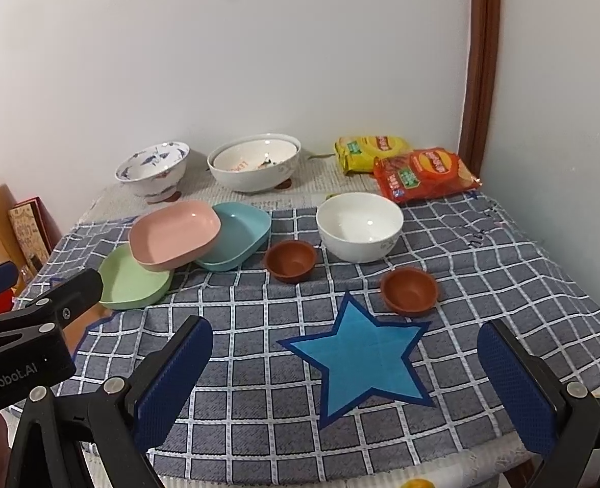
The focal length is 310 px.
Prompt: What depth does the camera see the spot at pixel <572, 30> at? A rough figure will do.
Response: I'd estimate 29cm.

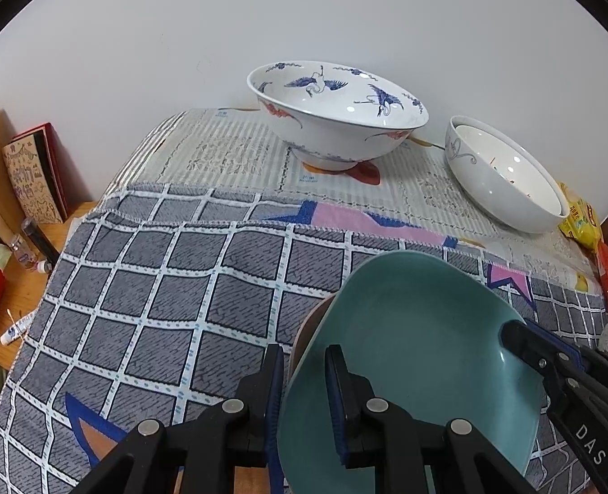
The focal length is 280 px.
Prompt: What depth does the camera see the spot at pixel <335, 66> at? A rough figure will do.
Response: I'd estimate 29cm.

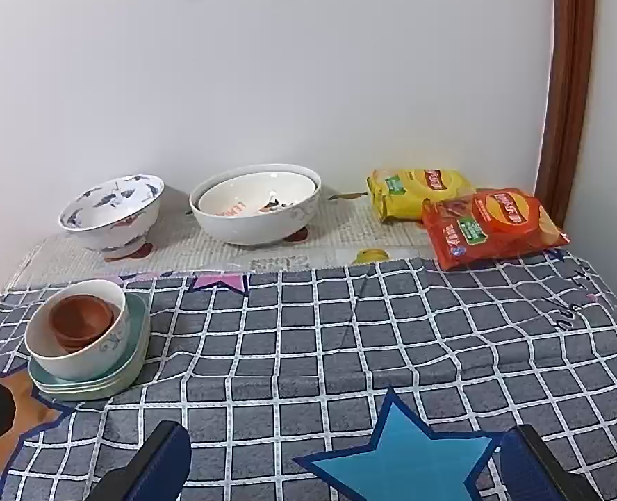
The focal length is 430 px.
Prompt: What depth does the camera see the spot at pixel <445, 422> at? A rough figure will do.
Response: I'd estimate 34cm.

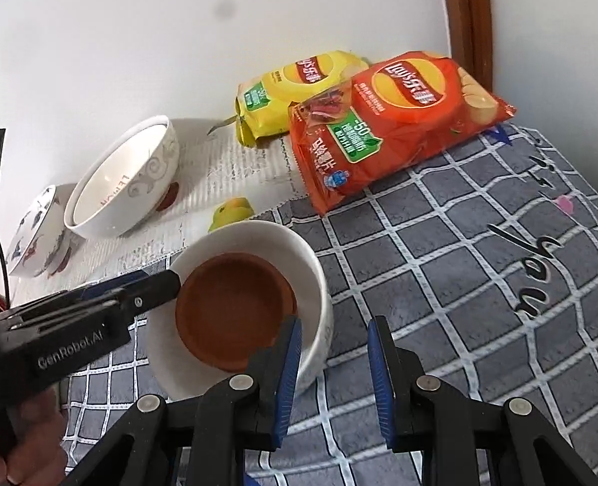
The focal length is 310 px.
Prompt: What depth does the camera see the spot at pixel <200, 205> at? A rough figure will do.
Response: I'd estimate 32cm.

